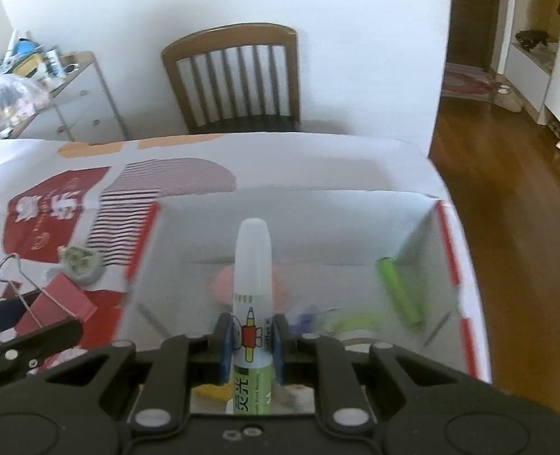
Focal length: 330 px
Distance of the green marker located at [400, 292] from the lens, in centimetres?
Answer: 32.7 cm
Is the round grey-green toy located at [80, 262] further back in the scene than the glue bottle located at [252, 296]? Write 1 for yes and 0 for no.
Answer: 1
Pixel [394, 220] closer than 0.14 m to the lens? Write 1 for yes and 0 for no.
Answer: 0
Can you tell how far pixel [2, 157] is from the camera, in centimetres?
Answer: 62.2 cm
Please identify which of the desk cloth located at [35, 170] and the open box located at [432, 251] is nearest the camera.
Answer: the open box
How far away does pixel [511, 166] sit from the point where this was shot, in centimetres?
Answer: 156.6 cm
